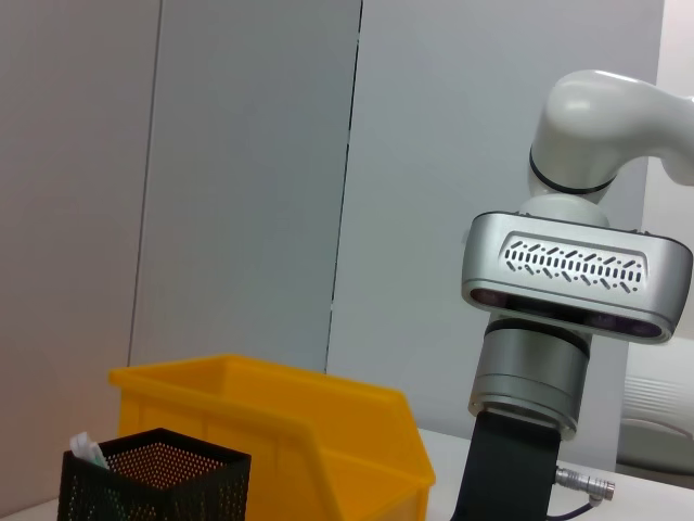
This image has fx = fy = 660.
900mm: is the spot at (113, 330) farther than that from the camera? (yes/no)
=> No
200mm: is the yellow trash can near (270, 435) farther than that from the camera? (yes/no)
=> Yes
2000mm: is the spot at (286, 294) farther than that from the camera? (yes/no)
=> No
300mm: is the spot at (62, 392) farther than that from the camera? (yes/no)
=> Yes
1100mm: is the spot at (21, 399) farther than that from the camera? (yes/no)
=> No
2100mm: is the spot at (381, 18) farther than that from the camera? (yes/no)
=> No
